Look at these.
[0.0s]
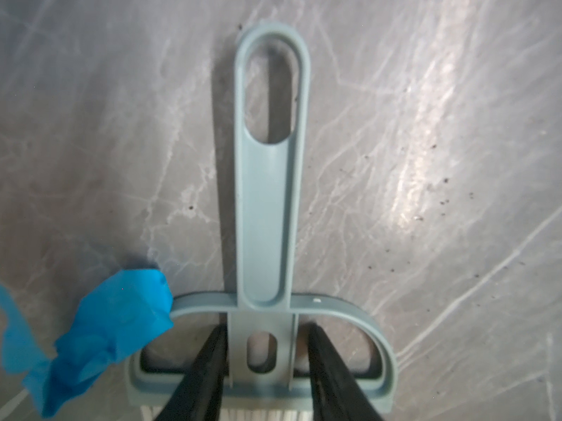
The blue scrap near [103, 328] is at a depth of 85 millimetres.
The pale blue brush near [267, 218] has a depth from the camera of 73 millimetres.
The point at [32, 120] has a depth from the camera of 66 millimetres.
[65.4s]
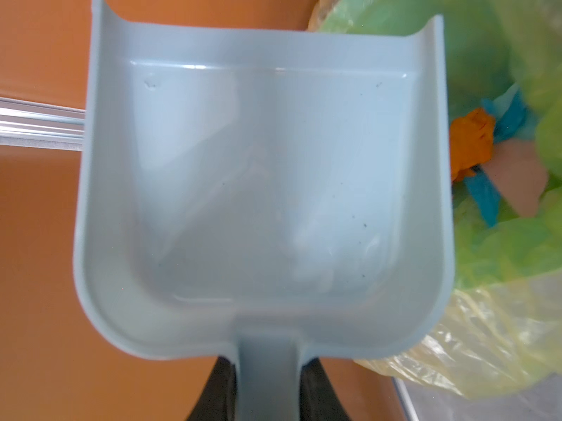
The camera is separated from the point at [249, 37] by 88 millimetres.
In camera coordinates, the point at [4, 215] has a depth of 282 millimetres.
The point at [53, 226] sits 306 millimetres from the camera.
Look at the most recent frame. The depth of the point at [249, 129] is 97 millimetres.
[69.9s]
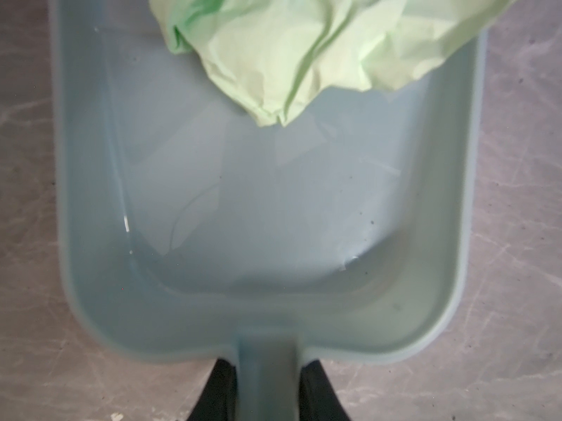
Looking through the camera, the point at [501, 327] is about 126 millimetres away.
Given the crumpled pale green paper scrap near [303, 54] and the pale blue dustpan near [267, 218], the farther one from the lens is the pale blue dustpan.
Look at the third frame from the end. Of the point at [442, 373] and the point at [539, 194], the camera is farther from the point at [442, 373].
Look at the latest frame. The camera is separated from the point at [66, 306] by 99 millimetres.
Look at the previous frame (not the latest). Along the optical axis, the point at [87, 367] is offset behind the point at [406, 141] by 180 millimetres.
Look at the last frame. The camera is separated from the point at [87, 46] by 74 millimetres.
